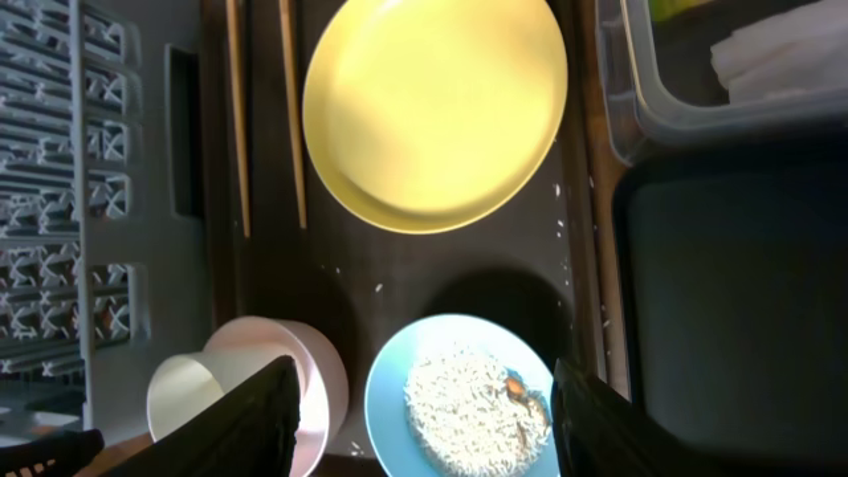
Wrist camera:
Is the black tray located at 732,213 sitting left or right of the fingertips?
Right.
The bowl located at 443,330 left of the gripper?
No.
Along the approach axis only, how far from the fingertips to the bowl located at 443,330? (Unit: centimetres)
16.0 cm.
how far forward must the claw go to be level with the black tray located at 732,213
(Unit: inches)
5.9 in.
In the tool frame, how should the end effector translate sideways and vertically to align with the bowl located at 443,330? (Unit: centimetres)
Right: 1.4 cm, down: 10.3 cm.
